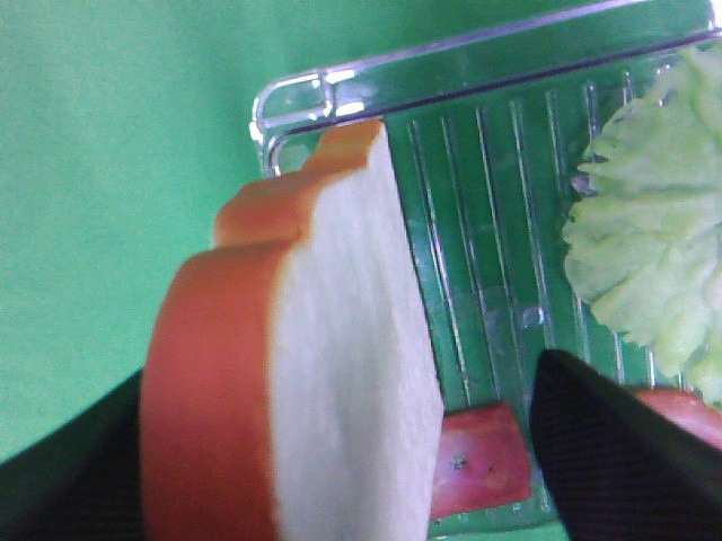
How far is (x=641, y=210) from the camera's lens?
17.4 centimetres

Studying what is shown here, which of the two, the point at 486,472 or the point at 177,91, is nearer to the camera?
the point at 177,91

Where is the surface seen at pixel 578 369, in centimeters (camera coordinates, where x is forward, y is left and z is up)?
(10.7, -4.2, -2.4)

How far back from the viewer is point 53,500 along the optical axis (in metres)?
0.069

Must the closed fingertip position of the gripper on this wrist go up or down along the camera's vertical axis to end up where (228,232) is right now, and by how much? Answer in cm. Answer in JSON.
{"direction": "up", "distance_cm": 3.4}

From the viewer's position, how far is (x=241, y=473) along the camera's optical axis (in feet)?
0.222

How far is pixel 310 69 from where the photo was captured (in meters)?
0.181

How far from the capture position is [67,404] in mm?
228

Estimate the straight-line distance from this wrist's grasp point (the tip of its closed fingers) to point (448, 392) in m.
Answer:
0.100

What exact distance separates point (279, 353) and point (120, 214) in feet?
0.497

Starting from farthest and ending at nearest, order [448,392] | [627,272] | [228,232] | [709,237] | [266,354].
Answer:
[448,392] → [627,272] → [709,237] → [228,232] → [266,354]

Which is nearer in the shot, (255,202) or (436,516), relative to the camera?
(255,202)

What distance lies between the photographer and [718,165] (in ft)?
0.522

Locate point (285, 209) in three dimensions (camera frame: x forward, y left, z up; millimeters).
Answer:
(92, 12, 6)

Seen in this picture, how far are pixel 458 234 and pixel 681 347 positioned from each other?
8.3cm

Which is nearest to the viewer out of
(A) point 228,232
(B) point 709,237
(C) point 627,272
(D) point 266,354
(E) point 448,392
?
(D) point 266,354

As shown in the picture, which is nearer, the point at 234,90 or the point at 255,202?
the point at 255,202

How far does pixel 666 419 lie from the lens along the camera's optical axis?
9.0 centimetres

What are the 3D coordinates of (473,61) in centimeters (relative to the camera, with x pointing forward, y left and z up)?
(17.6, -3.6, 5.8)

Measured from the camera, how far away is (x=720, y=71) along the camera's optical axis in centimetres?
15.2

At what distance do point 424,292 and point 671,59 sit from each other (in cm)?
10.7

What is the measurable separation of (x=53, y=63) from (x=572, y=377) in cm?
18.4

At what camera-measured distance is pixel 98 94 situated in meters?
0.189

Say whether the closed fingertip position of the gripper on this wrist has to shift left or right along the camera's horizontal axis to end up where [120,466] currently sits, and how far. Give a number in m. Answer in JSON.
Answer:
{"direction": "left", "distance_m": 0.037}

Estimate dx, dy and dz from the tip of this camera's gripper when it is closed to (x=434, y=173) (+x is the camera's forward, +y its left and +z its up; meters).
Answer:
(0.067, -0.026, 0.056)

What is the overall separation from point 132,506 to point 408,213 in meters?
0.126

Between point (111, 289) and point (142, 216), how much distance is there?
3.2 cm
